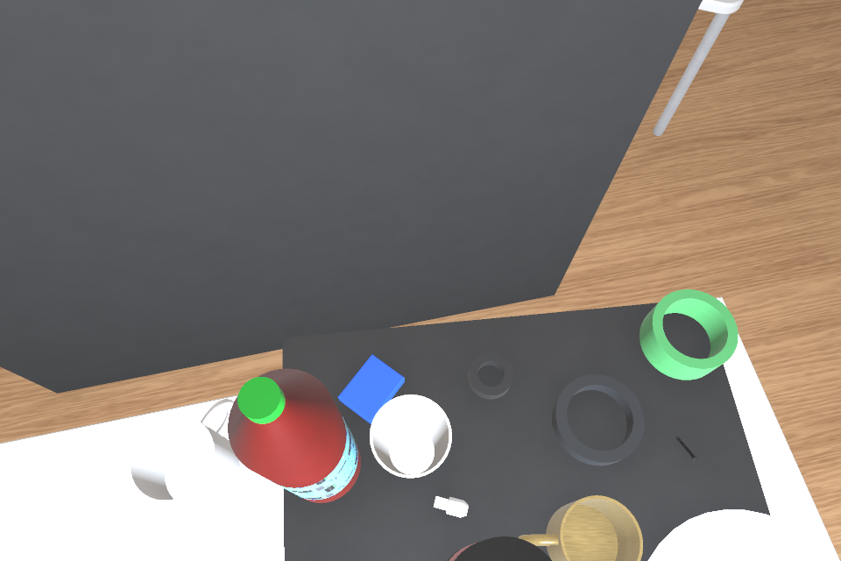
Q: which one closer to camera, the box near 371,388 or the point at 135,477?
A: The point at 135,477.
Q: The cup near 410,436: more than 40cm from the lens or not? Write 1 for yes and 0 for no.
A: 1
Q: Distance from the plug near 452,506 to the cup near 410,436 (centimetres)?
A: Approx. 9.2cm.
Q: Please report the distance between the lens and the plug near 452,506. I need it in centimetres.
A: Approx. 68.2cm.
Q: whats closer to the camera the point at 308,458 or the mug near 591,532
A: The point at 308,458.
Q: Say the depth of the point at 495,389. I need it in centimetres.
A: Approx. 73.1cm.
